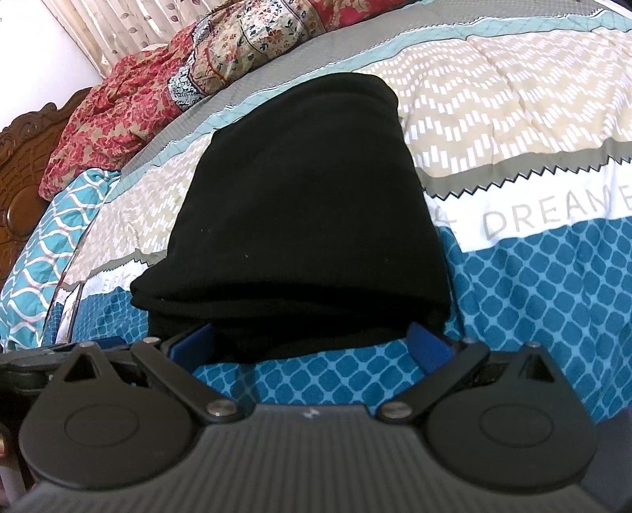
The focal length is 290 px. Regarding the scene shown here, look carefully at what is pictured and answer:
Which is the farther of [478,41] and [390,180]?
[478,41]

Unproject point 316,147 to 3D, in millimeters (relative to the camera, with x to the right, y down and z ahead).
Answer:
(4, -58, 155)

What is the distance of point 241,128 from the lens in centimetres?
21.4

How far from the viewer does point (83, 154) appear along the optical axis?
30.02 inches

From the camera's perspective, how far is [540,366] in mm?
65

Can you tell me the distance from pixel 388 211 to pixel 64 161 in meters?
1.180

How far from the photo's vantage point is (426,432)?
0.157ft

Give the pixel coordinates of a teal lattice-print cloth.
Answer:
[47, 237]

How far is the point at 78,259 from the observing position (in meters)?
0.549

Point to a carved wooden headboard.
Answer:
[20, 158]

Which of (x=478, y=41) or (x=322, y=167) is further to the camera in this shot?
(x=478, y=41)

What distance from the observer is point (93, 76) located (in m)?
1.074

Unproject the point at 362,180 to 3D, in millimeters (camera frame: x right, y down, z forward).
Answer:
(26, -35, 139)

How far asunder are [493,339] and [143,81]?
1241 millimetres

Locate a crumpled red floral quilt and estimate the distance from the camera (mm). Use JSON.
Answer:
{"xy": [130, 107], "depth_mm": 762}

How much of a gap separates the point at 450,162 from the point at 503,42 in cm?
25.6

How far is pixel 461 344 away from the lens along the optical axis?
0.283ft

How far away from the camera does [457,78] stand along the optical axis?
22.3cm

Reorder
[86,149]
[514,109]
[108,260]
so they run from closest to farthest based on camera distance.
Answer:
1. [514,109]
2. [108,260]
3. [86,149]

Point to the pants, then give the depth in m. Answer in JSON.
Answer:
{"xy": [304, 205], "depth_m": 0.141}

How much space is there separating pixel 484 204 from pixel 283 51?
655 mm
